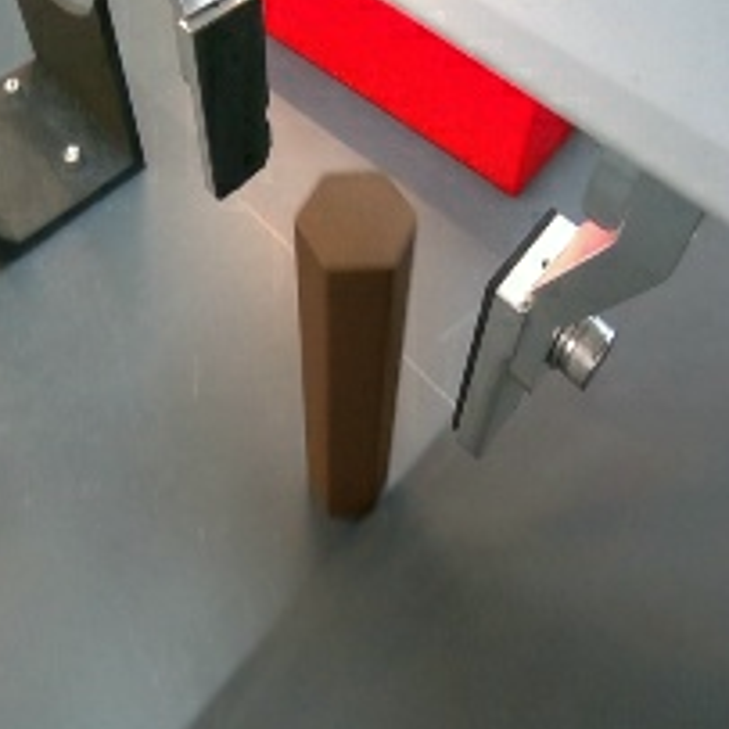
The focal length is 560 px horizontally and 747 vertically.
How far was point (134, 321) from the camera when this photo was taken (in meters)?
0.259

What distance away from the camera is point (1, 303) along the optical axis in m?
0.262

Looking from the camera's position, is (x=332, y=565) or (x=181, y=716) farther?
(x=332, y=565)

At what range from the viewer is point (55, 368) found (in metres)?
0.245

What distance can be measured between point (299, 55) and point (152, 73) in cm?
9.7

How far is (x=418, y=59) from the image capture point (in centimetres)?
31.2

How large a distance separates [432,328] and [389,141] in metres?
0.109

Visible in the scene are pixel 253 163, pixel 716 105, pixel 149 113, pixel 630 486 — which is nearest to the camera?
pixel 716 105

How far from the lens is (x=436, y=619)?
201 mm

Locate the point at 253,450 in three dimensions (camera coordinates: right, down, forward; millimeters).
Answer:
(-46, 27, 229)

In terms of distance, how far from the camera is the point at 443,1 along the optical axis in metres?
0.081

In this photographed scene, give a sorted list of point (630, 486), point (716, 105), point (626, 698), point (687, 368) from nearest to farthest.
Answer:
point (716, 105) < point (626, 698) < point (630, 486) < point (687, 368)

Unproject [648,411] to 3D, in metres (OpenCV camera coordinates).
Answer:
(0.120, 0.015, 0.247)

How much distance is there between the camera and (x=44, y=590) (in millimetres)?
197

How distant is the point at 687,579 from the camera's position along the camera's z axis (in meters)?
0.212

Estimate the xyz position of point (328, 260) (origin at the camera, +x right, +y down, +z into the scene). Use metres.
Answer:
(-0.009, -0.019, 0.140)

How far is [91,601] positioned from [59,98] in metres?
0.247

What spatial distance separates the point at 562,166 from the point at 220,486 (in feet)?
0.761

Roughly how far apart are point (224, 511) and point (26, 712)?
84 mm

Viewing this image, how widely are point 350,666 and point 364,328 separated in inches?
3.70

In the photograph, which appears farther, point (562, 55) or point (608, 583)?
point (608, 583)

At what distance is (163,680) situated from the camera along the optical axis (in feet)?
0.607

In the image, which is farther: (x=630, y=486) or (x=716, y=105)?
(x=630, y=486)
